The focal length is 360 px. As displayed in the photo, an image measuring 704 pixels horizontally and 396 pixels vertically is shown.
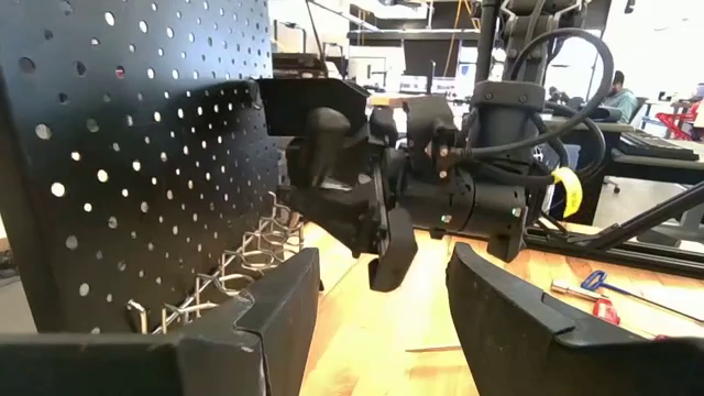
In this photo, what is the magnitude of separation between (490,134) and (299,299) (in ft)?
0.831

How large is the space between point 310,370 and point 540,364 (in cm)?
31.9

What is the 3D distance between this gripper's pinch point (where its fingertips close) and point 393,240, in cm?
11.0

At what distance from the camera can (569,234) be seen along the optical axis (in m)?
0.630

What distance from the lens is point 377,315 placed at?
430mm

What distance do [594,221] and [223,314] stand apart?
4.163 feet

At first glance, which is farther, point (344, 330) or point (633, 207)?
point (633, 207)

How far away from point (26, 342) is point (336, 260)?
0.530 m

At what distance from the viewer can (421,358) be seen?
1.194ft

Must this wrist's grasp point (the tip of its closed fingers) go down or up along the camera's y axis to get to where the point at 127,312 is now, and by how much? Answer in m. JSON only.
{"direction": "down", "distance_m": 0.043}

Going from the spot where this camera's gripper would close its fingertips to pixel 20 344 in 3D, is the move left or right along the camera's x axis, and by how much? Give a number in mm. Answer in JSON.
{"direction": "left", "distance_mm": 43}

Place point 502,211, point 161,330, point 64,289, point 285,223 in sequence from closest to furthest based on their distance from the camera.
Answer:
point 64,289
point 161,330
point 502,211
point 285,223

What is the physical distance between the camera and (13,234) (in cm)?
14.8

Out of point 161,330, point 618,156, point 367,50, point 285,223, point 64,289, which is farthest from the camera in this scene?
point 367,50

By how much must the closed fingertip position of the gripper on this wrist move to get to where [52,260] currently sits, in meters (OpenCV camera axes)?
(-0.145, 0.007, 0.047)

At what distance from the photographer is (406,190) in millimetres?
275

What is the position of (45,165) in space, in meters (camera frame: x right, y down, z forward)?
(-0.133, -0.015, 0.151)

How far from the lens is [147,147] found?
0.205 metres

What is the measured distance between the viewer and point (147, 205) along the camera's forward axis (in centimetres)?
20.7

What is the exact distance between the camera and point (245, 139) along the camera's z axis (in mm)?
312

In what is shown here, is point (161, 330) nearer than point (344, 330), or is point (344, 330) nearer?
point (161, 330)

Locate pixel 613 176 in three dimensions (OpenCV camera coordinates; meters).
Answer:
(0.762, -0.074, 1.042)

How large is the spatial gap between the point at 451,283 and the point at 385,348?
1.000 feet

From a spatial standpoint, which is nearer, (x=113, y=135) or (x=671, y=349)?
(x=671, y=349)

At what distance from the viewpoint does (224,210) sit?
28.5cm

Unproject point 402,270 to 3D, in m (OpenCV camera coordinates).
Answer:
(0.030, 0.044, 0.231)

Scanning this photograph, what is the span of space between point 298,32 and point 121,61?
18.811 ft
